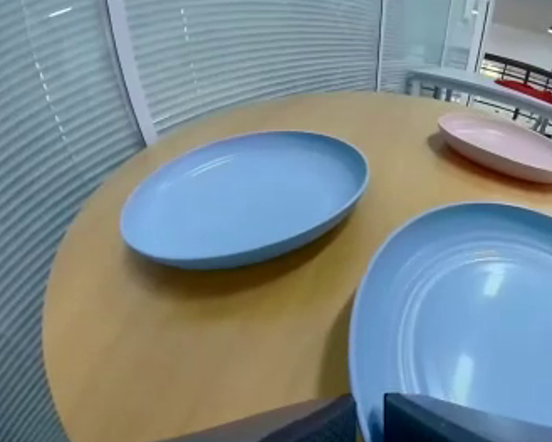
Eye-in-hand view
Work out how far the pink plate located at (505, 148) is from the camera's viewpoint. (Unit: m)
About 0.344 m
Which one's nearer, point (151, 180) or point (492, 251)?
Point (492, 251)
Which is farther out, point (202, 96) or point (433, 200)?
Point (202, 96)
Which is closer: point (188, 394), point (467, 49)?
Point (188, 394)
